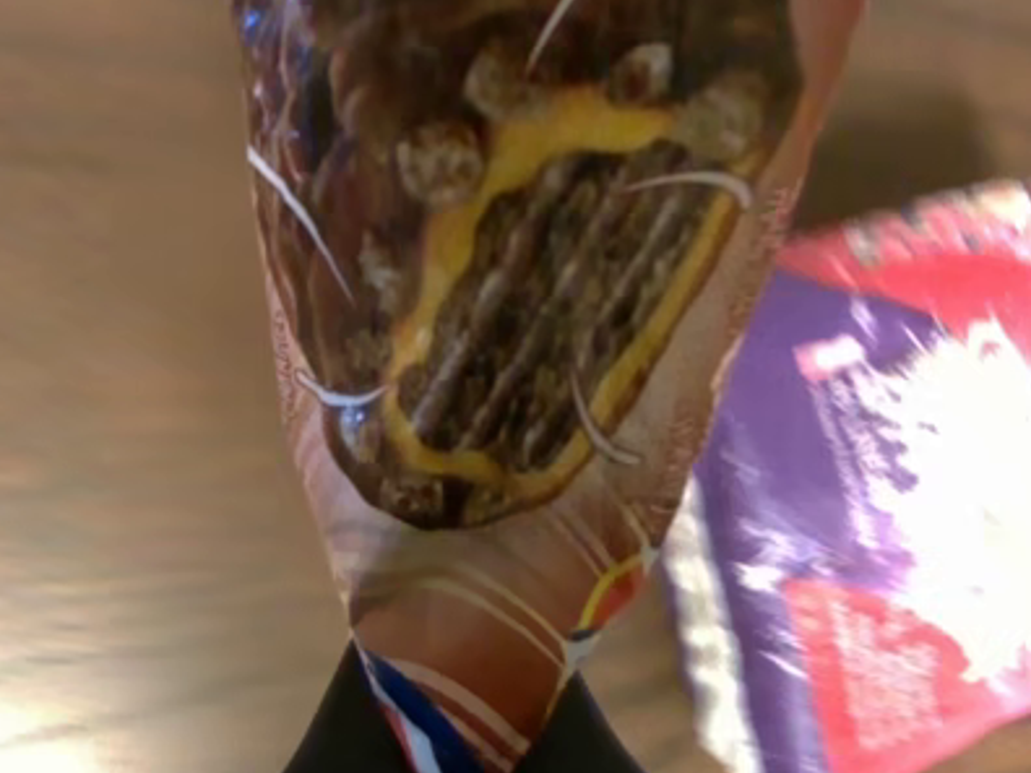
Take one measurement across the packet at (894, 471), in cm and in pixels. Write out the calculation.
Actual span ≈ 12.7 cm
Opposite edges: (839, 230), (959, 750)
Span in the image = √((959 − 839)² + (750 − 230)²) = 534 px
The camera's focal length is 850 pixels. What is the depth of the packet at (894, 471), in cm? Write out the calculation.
Depth = focal length × actual span / span in the image = 850 × 12.7 / 534 = 20.2 cm
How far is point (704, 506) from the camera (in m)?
0.20
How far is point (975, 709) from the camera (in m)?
0.20
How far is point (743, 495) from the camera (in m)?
0.19
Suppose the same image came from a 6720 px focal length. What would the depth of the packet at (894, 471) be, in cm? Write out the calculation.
Depth = focal length × actual span / span in the image = 6720 × 12.7 / 534 = 159.8 cm
